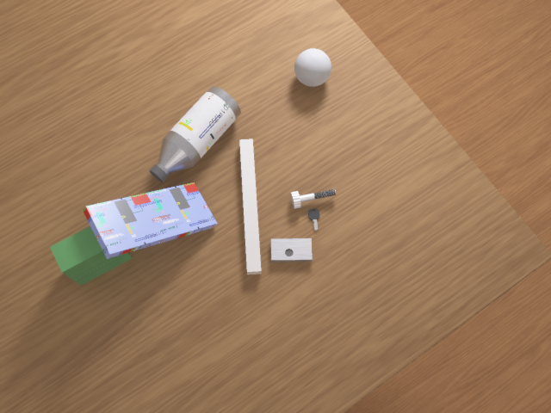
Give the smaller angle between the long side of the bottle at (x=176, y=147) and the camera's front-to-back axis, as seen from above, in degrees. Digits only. 35
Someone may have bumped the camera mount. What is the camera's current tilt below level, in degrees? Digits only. 71
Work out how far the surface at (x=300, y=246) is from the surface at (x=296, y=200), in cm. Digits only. 7.8
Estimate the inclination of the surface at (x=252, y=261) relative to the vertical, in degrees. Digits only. 90
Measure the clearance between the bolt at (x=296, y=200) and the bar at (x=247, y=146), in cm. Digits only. 5.9
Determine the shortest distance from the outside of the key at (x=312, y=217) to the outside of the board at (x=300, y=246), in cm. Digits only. 1.8
